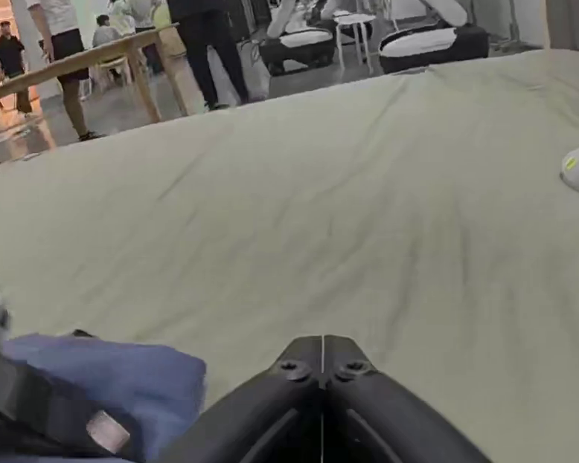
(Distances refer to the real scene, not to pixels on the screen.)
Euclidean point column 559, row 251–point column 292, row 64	3.7 m
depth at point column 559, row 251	0.3 m
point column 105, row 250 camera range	0.6 m
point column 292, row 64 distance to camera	3.7 m
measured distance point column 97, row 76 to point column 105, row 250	7.0 m
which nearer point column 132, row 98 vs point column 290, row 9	Point column 290, row 9
